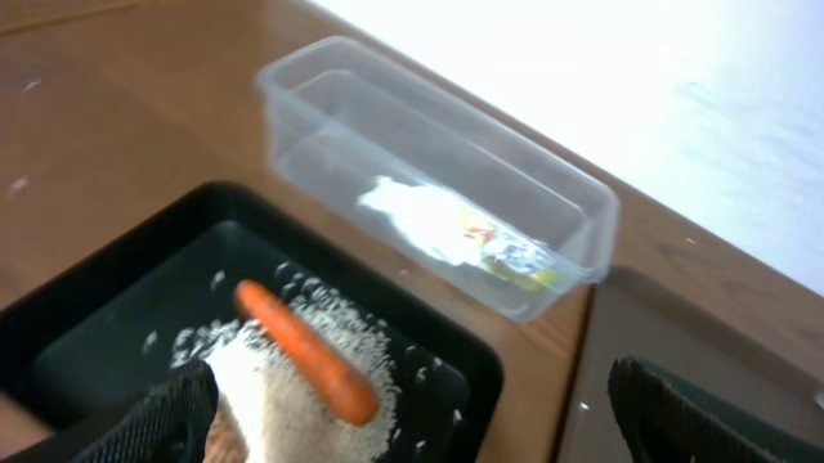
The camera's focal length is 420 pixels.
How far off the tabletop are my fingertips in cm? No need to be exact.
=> 21 centimeters
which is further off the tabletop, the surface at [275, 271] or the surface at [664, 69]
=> The surface at [664, 69]
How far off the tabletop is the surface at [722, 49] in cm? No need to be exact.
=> 19 centimeters
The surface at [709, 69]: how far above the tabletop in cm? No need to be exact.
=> 17 centimeters
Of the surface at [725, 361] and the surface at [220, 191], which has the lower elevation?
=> The surface at [725, 361]
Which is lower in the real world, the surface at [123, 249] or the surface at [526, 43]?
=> The surface at [123, 249]
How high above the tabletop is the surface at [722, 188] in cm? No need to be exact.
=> 6 centimeters
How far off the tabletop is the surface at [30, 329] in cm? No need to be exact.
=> 2 centimeters
